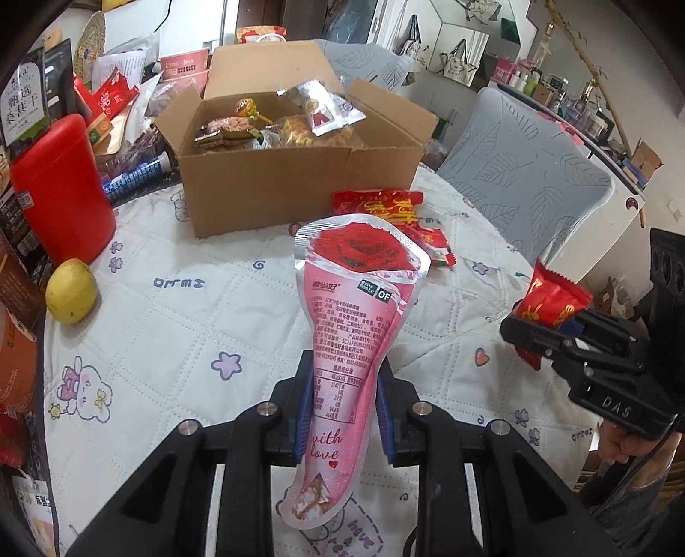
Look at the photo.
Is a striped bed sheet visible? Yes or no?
no
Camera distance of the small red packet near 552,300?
roughly 12.4 centimetres
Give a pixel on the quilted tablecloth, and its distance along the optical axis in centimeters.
171,343, 16.2 centimetres
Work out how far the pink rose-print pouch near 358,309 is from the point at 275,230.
roughly 16.3 centimetres
